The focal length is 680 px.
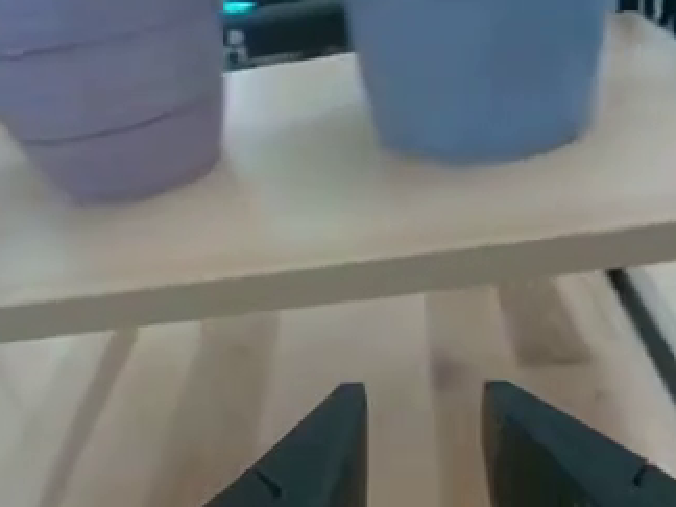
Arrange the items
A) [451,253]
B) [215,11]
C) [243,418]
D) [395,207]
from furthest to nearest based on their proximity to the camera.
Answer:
1. [243,418]
2. [215,11]
3. [395,207]
4. [451,253]

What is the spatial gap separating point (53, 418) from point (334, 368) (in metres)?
0.156

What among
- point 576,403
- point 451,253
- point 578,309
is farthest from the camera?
point 578,309

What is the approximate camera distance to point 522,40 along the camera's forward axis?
0.609 ft

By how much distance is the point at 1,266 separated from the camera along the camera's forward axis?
205 millimetres

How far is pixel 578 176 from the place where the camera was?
0.628 feet

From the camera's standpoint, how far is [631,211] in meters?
0.172

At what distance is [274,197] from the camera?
214 mm

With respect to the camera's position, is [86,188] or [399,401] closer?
[86,188]

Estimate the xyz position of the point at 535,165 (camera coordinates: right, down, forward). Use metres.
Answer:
(0.059, -0.026, 0.202)

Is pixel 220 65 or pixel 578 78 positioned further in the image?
pixel 220 65

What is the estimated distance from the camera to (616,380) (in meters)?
0.318

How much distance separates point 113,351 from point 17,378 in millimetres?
58

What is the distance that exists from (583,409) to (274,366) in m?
0.163

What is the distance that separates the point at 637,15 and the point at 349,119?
157mm

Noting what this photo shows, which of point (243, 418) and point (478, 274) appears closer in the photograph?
point (478, 274)

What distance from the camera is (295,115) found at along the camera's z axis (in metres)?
0.271

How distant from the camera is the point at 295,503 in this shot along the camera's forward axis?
0.215ft

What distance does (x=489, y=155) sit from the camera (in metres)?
0.206

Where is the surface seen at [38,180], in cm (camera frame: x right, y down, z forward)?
(-11.2, -2.7, 25.8)

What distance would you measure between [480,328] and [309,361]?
0.315ft

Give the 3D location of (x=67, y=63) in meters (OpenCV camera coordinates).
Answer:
(-0.075, -0.053, 0.193)

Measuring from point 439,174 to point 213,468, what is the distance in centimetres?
18.8
